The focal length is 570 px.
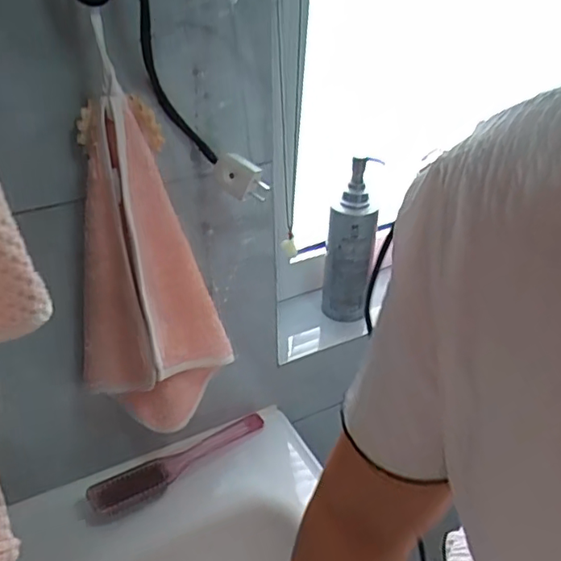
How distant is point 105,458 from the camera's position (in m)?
0.705

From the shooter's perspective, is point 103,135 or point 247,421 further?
point 247,421

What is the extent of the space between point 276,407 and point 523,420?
55.2 centimetres

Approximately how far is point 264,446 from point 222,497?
91 mm

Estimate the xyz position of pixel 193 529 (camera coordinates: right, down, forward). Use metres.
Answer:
(-0.104, 0.296, 0.671)

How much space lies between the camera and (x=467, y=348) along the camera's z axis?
285 mm

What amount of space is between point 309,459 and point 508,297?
55.4cm

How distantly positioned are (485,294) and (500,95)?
0.868 m

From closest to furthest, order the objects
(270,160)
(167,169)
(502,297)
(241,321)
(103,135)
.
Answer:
(502,297) → (103,135) → (167,169) → (270,160) → (241,321)

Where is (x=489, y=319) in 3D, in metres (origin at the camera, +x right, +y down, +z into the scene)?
(0.100, 0.019, 0.271)

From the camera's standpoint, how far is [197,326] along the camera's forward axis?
58.6 centimetres

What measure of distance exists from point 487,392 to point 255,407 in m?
0.532

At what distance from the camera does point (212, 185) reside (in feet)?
1.955

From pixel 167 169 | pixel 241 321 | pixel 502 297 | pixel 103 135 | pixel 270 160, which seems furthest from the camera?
pixel 241 321

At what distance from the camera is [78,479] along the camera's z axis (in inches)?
27.31

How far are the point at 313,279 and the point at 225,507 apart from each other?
14.32 inches

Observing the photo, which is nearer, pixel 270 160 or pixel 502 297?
pixel 502 297

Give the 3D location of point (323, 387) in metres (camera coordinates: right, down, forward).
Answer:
(0.063, 0.156, 0.829)

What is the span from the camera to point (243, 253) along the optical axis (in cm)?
63.2

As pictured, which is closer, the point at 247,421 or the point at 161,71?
the point at 161,71

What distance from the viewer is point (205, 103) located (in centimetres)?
55.1

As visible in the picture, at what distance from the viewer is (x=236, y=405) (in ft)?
2.519

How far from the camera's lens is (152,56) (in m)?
0.490
